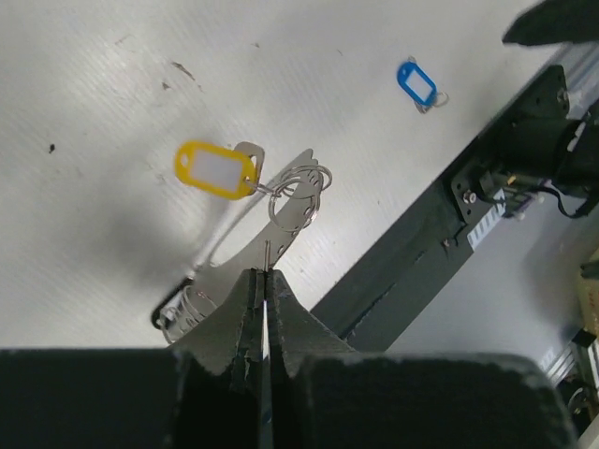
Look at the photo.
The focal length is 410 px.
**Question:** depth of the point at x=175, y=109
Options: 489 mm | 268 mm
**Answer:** 268 mm

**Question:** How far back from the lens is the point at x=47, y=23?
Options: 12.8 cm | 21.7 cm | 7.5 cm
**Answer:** 21.7 cm

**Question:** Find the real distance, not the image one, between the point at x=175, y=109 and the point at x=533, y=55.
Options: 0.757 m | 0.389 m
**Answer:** 0.389 m

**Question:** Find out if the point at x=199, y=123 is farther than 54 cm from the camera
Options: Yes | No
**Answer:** No

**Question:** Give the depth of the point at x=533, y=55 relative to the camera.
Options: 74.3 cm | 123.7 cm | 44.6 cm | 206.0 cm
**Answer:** 44.6 cm

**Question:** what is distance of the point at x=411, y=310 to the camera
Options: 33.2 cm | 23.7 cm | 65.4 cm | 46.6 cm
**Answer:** 46.6 cm

